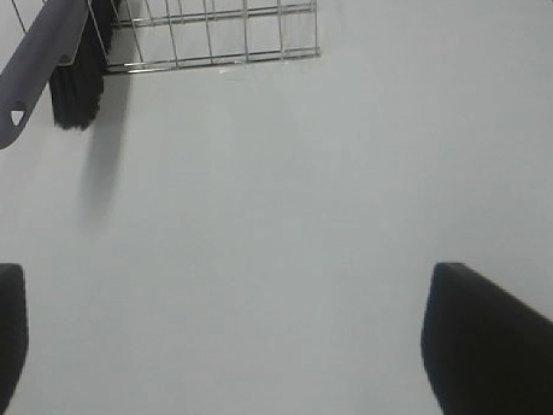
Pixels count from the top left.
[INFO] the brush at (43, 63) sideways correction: 14 cm left
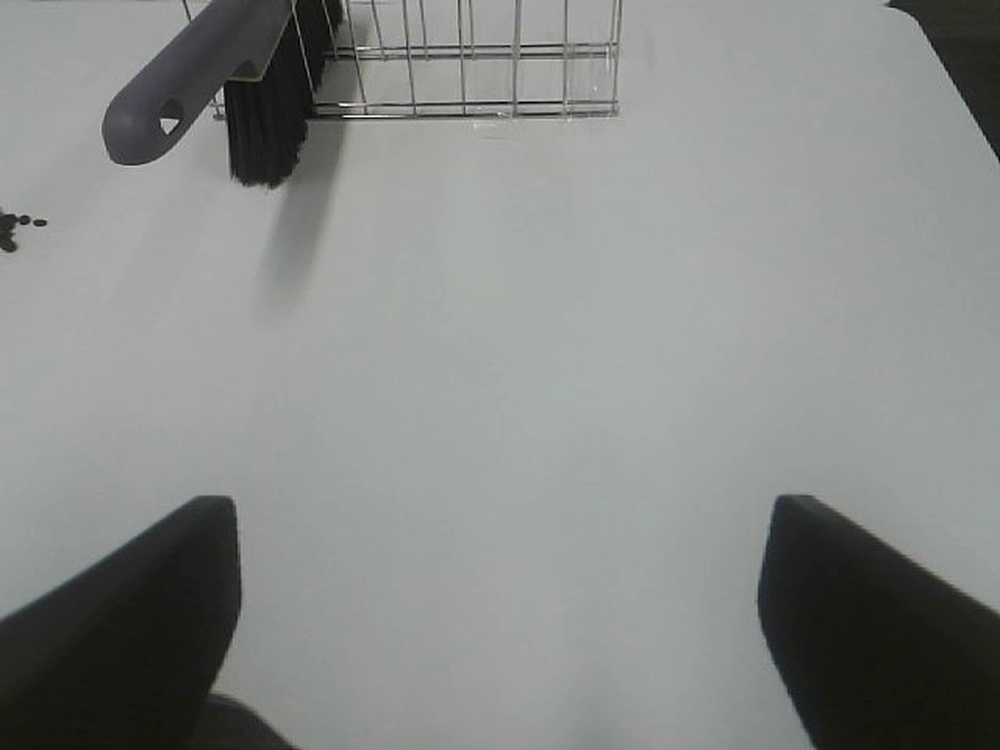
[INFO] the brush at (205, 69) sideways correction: 15 cm left
